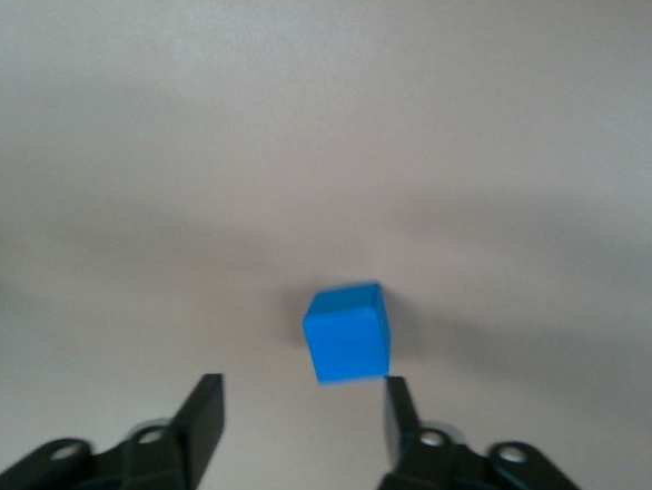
From where this photo was taken, how far away is the blue block at pixel (348, 331)?

Its depth is about 24.9 cm.

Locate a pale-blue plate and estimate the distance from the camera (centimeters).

No pale-blue plate in view, so I can't say.

Estimate the camera's range to the spot at (110, 479).

Approximately 10.6 cm.

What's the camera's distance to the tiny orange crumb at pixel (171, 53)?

I'd need a view that shows the tiny orange crumb, and this one doesn't.

